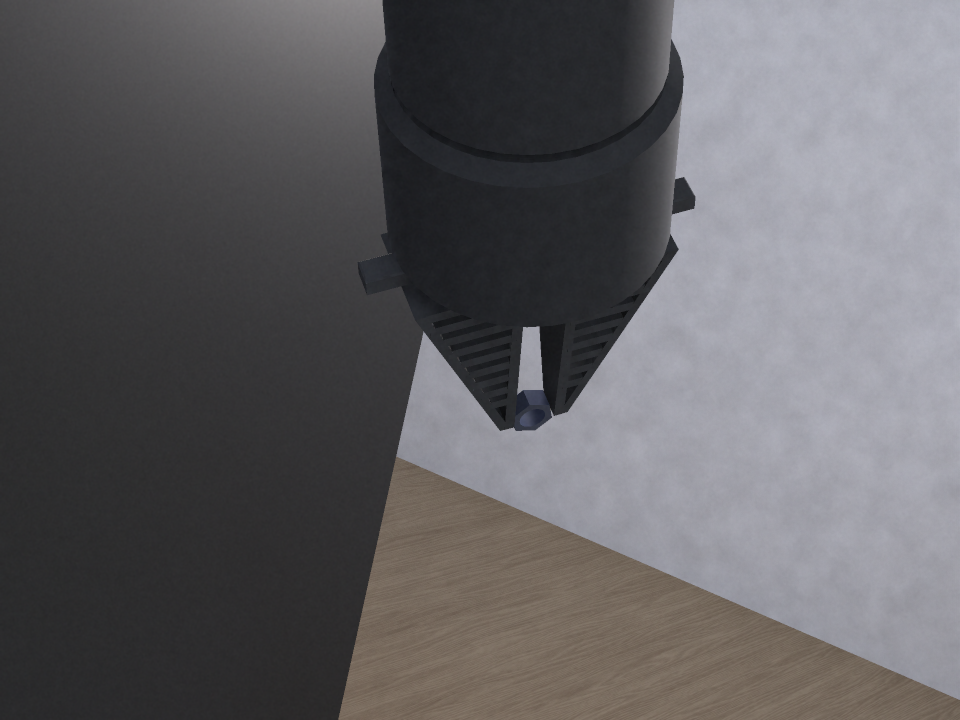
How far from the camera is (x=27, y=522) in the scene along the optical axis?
73.2 cm

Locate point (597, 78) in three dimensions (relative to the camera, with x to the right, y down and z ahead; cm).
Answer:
(2.8, -6.7, 42.4)

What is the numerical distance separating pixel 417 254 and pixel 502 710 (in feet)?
6.717

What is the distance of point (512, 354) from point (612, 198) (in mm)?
94

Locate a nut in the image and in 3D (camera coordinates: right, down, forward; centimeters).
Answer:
[531,410], at (1.7, 1.7, 58.7)

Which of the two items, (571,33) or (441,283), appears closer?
(571,33)

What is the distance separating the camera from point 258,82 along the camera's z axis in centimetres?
74.3

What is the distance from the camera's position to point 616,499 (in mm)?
3097

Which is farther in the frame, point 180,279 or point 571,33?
point 180,279

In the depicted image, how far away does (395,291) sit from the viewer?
2.825 ft

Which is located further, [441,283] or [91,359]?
[91,359]

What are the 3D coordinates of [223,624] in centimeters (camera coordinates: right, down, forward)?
(-12.3, 12.7, 85.1)

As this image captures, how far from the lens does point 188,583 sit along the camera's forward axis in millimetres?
821

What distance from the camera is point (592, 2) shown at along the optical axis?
404 mm

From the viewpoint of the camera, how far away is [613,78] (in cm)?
42.7

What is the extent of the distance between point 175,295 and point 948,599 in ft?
7.487

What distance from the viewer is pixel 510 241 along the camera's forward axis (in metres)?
0.458

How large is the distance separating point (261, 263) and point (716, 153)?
86.68 inches
